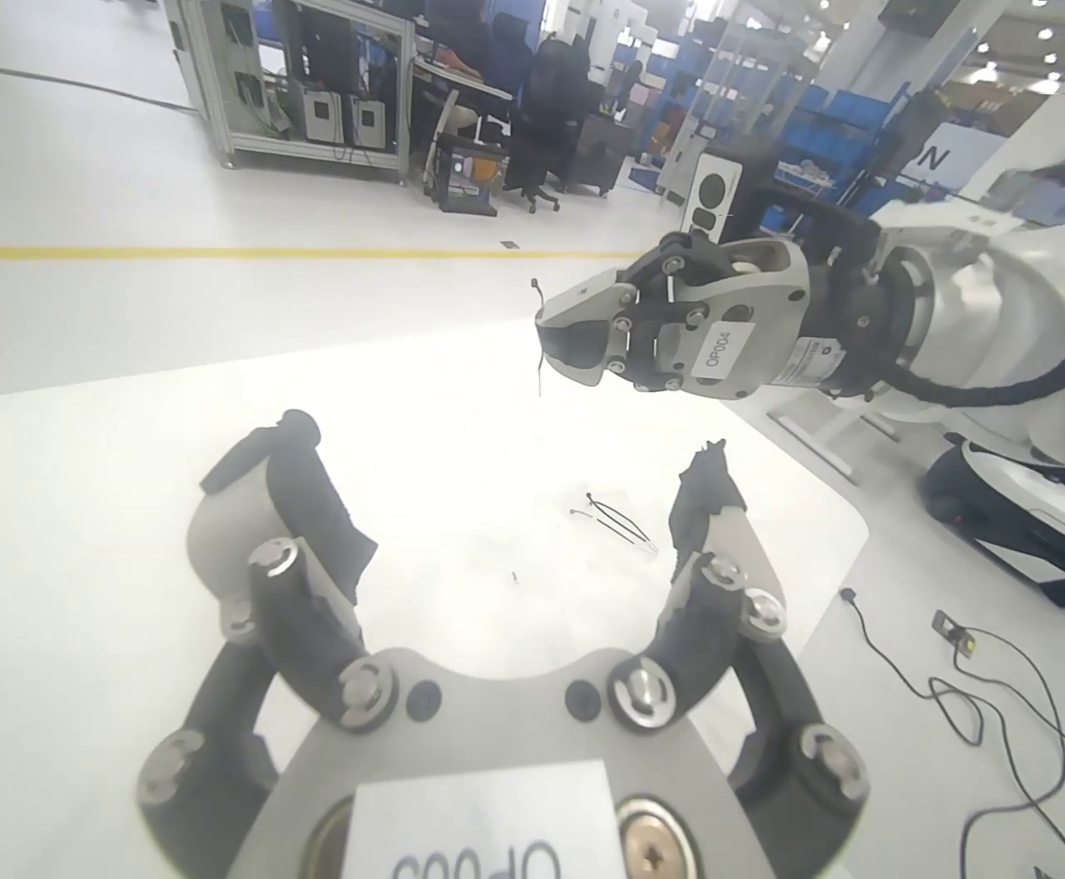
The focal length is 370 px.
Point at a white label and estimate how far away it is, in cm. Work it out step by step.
Location: (537, 822)
Opposite edges: (352, 819), (615, 819)
Size in pixels = 615 − 352 = 263 px
Real size ≈ 3.3 cm
Distance = focal length × real size / size in pixels = 370 × 3.3 / 263 = 4.6 cm
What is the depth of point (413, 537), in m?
0.349
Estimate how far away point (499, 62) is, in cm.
286.8
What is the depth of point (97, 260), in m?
1.509
